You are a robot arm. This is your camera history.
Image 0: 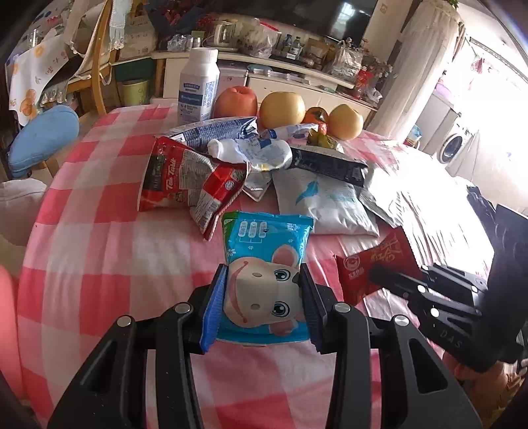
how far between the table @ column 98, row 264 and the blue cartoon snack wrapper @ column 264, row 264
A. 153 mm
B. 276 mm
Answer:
A
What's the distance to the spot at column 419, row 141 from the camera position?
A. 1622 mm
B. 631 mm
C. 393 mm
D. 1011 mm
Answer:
A
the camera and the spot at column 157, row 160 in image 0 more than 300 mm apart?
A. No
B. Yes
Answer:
A
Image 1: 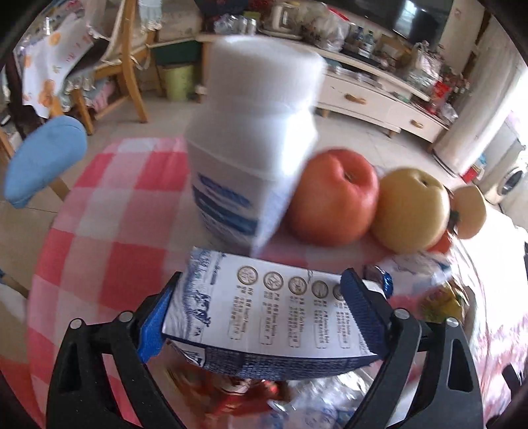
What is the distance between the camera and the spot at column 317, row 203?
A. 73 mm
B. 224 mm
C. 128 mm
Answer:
C
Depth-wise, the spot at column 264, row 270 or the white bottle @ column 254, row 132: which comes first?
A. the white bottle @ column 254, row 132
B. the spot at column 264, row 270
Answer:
A
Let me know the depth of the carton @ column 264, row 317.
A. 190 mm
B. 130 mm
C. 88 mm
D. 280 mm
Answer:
C
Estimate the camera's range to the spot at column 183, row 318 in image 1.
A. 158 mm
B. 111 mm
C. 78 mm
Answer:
C
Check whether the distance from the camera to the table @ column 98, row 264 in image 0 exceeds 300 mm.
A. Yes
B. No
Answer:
B
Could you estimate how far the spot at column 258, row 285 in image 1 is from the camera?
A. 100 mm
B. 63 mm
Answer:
A
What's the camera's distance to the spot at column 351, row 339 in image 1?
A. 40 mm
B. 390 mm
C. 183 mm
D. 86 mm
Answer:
D
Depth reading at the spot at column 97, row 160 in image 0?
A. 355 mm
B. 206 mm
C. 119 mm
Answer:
B
